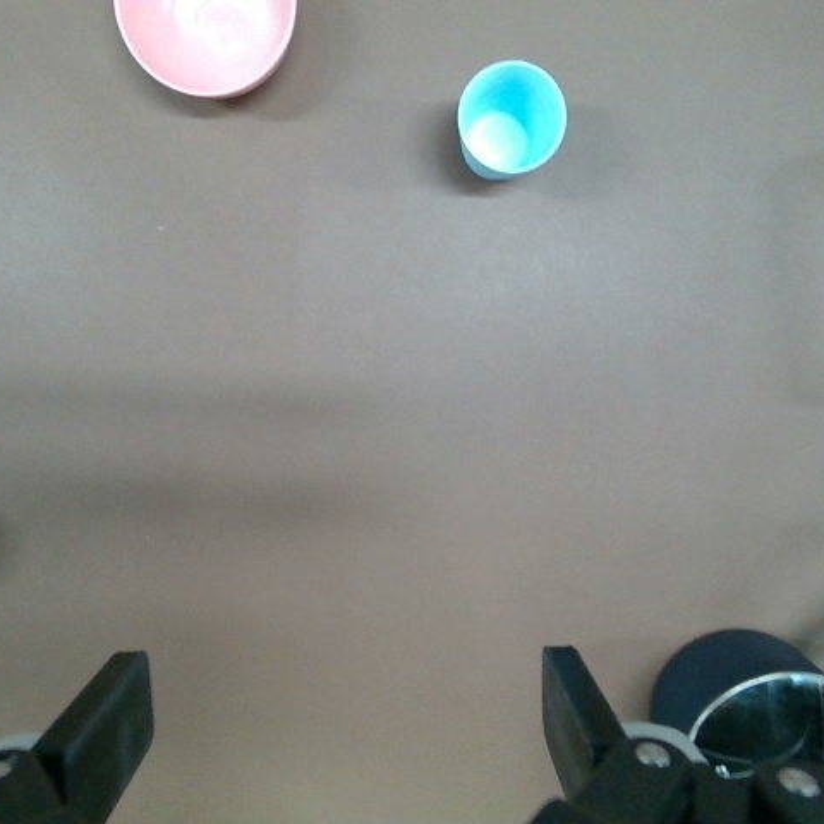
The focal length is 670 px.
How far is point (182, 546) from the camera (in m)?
0.618
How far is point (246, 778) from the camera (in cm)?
65.3
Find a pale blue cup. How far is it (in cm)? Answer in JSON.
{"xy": [514, 115], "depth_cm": 54.5}
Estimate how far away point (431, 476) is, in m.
0.603
